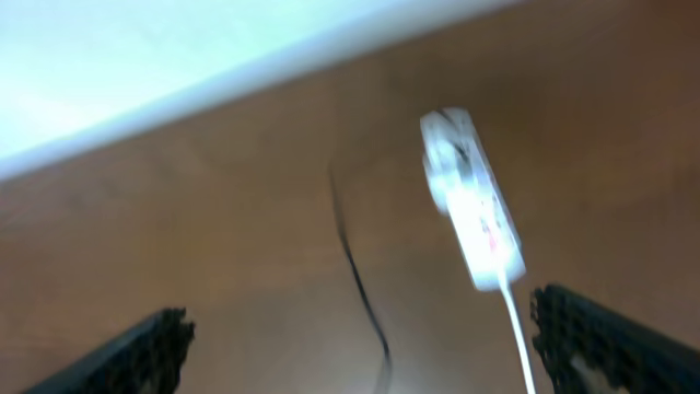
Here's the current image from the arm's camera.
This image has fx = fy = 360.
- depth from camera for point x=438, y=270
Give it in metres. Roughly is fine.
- around 0.46 m
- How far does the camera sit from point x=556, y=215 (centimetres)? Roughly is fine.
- around 44 cm
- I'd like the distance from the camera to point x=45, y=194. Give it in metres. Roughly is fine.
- around 0.65 m
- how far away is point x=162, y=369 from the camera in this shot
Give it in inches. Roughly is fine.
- around 3 in
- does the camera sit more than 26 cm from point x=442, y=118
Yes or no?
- yes
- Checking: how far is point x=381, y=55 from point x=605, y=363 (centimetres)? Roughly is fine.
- around 54 cm
